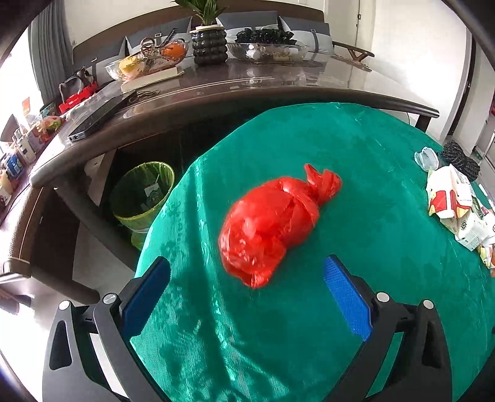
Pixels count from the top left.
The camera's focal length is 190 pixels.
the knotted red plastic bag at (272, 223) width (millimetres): 46
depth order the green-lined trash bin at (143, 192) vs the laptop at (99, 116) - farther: green-lined trash bin
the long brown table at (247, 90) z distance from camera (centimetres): 26
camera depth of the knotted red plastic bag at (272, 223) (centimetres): 11
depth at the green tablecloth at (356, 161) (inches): 8
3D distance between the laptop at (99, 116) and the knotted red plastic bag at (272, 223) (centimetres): 35
